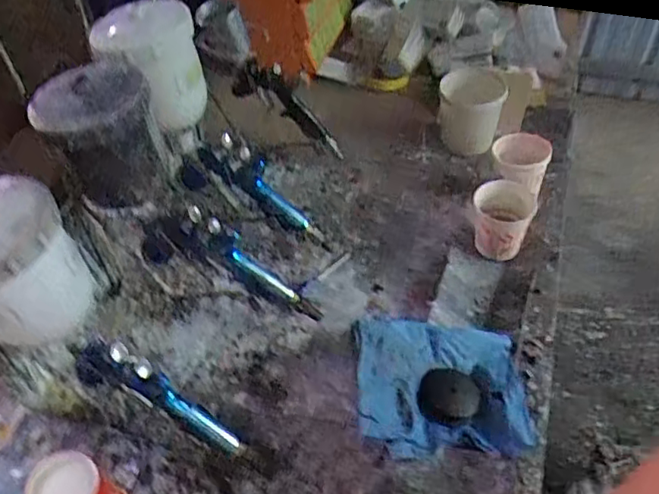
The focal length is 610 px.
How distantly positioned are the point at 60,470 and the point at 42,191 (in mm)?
205

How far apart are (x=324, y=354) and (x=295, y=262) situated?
0.445 ft

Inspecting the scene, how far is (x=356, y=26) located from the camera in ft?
3.47

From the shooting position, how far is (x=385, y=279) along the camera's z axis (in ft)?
2.42

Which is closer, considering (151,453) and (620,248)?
(151,453)

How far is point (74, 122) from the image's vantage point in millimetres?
476

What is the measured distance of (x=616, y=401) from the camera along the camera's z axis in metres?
1.54

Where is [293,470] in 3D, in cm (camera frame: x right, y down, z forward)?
(-3.5, 21.2, 57.6)

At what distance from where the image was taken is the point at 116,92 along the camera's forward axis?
1.610ft

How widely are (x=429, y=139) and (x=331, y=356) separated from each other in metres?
0.57

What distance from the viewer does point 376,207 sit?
834mm

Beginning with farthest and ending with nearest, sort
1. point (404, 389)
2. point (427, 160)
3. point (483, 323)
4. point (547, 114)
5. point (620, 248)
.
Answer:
point (547, 114)
point (427, 160)
point (620, 248)
point (483, 323)
point (404, 389)

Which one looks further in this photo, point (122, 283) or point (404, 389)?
point (122, 283)

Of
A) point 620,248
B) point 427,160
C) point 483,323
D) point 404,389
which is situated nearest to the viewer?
point 404,389

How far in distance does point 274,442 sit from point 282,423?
0.067 feet

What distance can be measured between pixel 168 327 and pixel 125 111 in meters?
0.28

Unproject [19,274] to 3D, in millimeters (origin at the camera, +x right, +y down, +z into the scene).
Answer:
(-212, 19, 407)

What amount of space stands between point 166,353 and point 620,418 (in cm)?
130.1

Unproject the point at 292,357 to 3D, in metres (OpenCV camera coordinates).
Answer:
(-0.041, 0.122, 0.670)

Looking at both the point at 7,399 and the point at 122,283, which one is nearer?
the point at 7,399

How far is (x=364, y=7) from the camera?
95.3 cm

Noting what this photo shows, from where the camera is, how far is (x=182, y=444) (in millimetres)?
606

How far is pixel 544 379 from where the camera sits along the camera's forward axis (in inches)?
25.54
